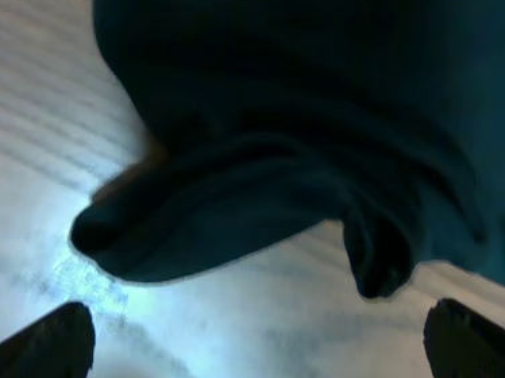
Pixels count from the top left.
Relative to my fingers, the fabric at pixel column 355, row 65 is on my right.
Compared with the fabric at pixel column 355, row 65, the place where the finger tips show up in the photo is lower.
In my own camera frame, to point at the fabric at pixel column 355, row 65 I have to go up.
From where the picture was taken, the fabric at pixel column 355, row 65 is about 170 mm away.
